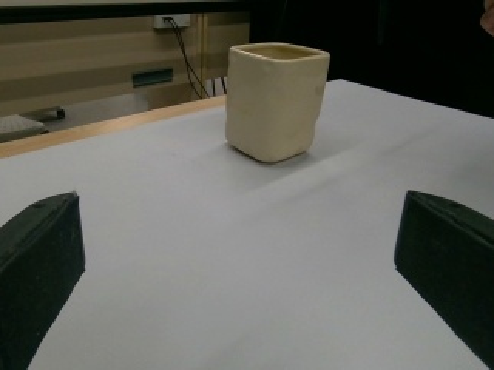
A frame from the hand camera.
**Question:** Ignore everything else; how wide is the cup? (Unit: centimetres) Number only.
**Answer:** 9.6

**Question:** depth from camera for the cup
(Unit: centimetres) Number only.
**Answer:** 29.9

